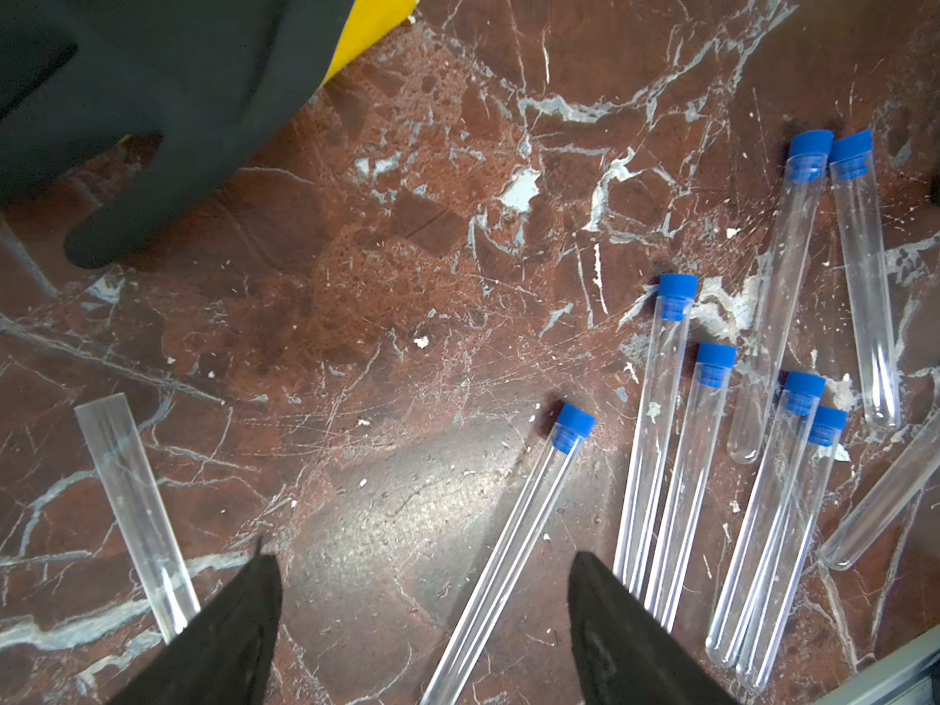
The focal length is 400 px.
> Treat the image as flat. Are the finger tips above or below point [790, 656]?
above
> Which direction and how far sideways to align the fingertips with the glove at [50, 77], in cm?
left by 11
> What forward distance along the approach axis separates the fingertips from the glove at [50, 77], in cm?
8
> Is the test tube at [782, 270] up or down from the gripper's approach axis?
up
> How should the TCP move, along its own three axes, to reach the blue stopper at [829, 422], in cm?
right by 22, down by 4 and forward by 11
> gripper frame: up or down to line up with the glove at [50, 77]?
up
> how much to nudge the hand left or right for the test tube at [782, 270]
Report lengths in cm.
right by 19
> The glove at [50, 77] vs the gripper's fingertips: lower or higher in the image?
higher
